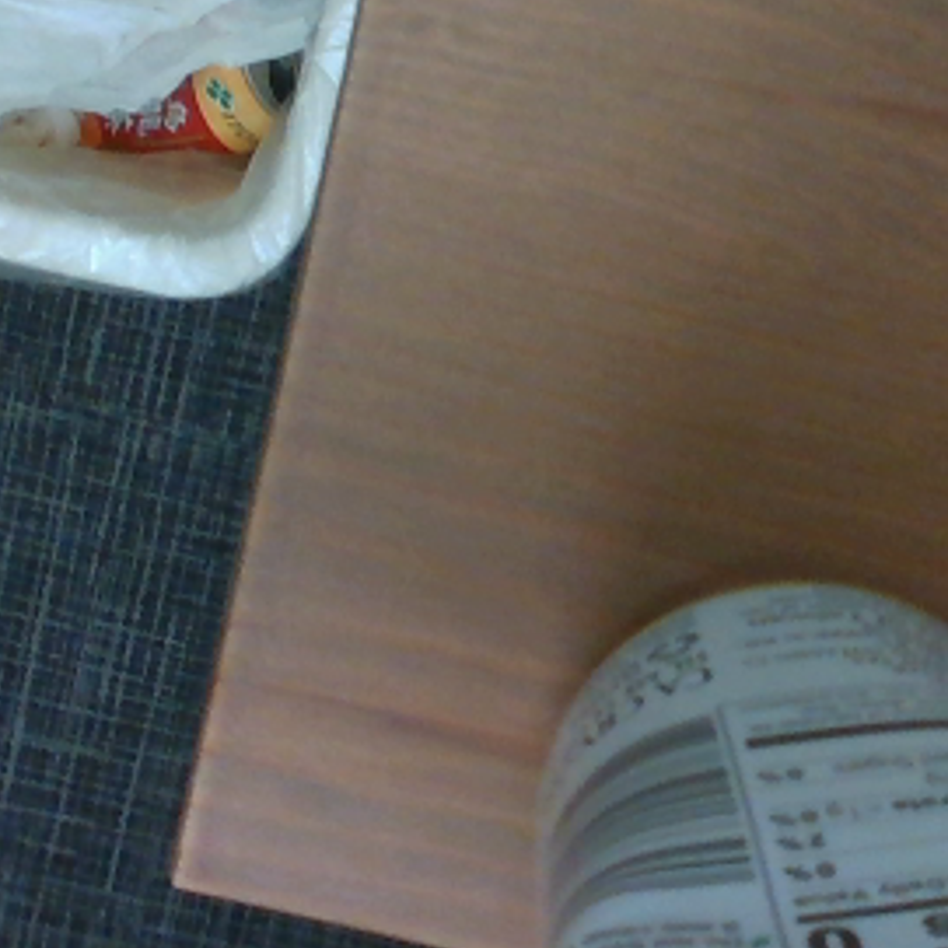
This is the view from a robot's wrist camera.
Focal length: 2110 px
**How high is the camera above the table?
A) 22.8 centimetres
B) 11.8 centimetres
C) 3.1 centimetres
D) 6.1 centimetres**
A

